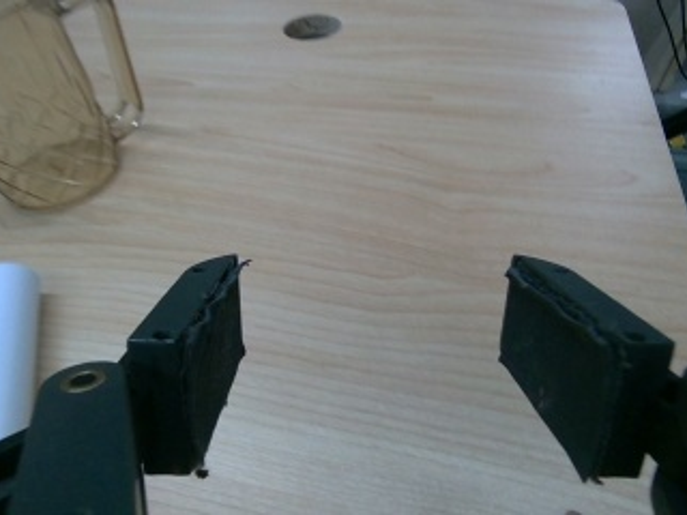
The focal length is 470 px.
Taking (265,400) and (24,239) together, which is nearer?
(265,400)

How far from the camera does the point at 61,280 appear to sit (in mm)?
225

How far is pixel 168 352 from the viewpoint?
0.221 feet

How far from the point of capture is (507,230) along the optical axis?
23.1 centimetres

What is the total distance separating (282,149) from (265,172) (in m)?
0.02

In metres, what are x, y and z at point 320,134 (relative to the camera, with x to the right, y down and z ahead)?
(-0.014, -0.078, 0.293)

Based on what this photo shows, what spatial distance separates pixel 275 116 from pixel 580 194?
0.19 m

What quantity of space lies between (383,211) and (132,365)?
18.8cm

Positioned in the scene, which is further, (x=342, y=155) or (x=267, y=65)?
(x=267, y=65)

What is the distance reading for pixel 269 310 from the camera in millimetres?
207

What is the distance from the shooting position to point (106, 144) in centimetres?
26.4

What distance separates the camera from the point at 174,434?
0.07 meters

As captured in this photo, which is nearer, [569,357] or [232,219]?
[569,357]

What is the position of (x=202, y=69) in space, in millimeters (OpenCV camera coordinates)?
(-109, -146, 358)

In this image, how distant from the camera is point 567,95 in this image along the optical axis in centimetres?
30.6

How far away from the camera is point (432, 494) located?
155 millimetres

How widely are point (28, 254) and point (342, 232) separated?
163 millimetres

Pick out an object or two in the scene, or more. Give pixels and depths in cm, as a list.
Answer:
- cup (18,104): 21.5 cm
